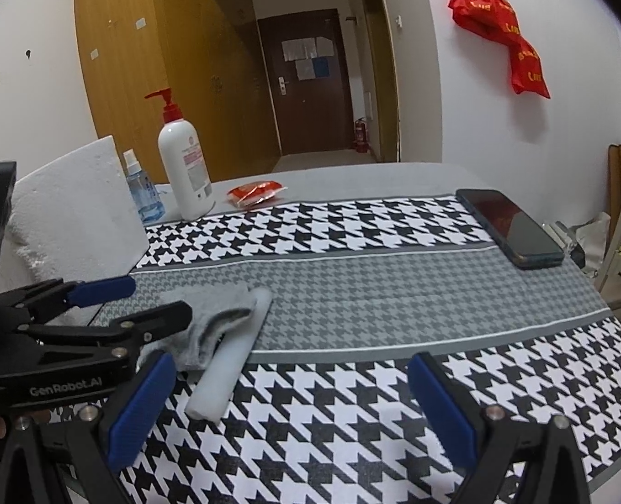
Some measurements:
Comparing the point at (296, 313) with the point at (391, 173), the object at greater depth is the point at (391, 173).
The distance from the camera to the point at (356, 215) comes out to 32.2 centimeters.
From where the picture was taken, the point at (387, 81) is about 219.1 centimeters away.
